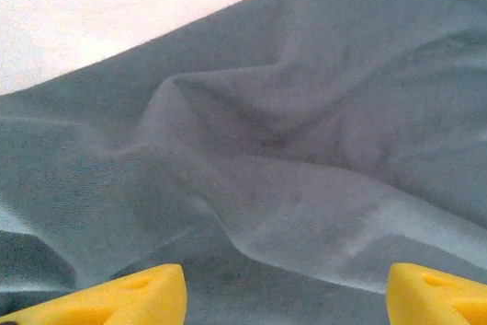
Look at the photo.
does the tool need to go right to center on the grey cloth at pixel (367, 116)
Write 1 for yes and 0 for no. 1
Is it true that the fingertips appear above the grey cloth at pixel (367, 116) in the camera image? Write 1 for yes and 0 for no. 0
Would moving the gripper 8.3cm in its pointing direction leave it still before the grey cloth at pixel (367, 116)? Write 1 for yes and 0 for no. 1
